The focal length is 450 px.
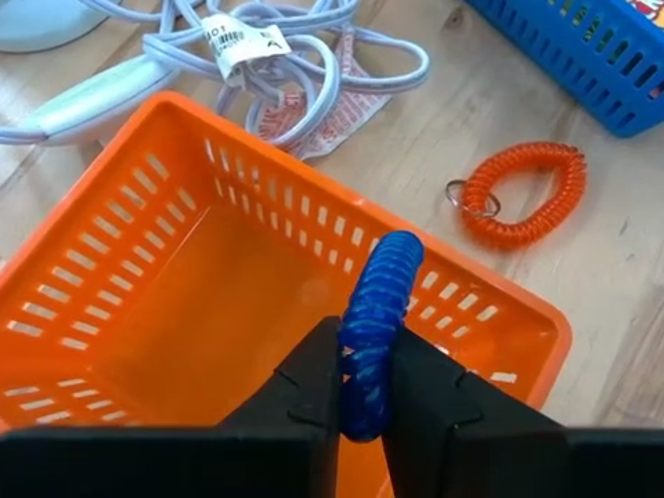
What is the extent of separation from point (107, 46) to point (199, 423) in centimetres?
18.9

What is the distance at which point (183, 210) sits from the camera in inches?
7.02

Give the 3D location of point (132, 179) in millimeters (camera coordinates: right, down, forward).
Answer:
(-68, -24, 149)

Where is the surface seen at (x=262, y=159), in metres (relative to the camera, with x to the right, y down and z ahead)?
(-0.023, -0.029, 0.143)

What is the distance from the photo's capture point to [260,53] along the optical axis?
146 mm

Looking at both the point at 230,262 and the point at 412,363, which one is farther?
the point at 230,262

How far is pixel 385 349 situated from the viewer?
87 millimetres

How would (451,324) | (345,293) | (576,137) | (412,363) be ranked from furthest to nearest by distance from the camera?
(576,137) > (345,293) > (451,324) > (412,363)

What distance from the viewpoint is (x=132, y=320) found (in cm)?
17.8

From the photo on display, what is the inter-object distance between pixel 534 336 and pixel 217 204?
0.428 ft

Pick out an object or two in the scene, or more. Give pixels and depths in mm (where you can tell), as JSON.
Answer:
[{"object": "red coiled band", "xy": [519, 194]}, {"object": "blue coiled rubber band", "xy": [378, 311]}, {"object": "orange basket", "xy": [215, 277], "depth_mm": 184}]

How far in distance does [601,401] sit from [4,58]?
31.5 centimetres

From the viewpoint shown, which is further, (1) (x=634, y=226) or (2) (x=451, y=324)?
(1) (x=634, y=226)

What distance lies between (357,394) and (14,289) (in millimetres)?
112

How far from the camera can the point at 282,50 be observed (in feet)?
0.49

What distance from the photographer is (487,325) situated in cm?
14.7

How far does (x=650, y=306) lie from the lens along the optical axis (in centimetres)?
18.7

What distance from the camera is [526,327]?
0.13m
